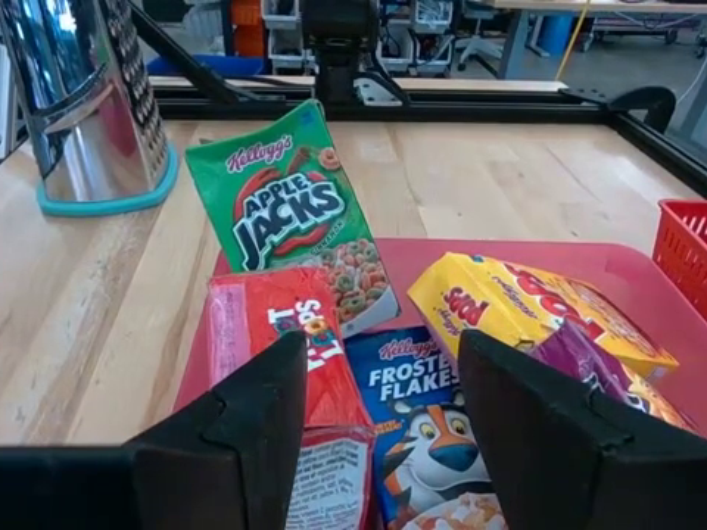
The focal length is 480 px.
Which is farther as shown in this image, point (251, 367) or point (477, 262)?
point (477, 262)

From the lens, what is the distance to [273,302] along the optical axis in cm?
15.3

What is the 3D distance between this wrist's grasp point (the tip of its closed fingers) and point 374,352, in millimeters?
139

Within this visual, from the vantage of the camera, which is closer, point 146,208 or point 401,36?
point 146,208

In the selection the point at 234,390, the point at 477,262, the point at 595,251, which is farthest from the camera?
the point at 595,251

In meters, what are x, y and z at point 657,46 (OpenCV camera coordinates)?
(2.726, -1.964, 4.366)

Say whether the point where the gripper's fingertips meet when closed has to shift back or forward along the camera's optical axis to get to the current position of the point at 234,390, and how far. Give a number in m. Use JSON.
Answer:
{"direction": "back", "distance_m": 0.036}

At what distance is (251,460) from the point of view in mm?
62

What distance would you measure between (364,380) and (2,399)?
8.01 inches

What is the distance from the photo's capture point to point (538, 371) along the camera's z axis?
8.3 centimetres

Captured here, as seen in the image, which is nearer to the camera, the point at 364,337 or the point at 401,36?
the point at 364,337

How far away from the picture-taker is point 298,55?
2020 mm

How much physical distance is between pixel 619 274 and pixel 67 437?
12.80 inches

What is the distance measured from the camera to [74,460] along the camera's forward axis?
3.4 centimetres

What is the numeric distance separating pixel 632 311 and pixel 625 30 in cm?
489.1

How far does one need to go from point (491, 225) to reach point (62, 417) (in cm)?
35.5

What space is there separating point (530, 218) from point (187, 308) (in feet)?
1.023

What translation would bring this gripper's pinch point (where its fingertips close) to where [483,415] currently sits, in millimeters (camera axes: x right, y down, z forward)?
(19, 10, -16)

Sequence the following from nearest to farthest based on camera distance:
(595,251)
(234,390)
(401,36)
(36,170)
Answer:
(234,390) < (595,251) < (36,170) < (401,36)

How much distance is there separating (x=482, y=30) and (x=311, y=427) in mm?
4097

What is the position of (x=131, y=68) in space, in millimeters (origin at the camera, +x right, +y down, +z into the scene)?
(-185, -164, 389)

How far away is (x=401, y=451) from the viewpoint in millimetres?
202

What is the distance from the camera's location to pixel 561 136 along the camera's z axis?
60.9 cm

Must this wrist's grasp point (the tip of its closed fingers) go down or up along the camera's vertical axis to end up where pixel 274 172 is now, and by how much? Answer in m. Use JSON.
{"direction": "up", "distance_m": 0.065}

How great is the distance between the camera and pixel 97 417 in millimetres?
252

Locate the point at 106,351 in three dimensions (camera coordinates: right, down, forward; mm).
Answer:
(-153, 53, 288)

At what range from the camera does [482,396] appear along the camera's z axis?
0.094 metres
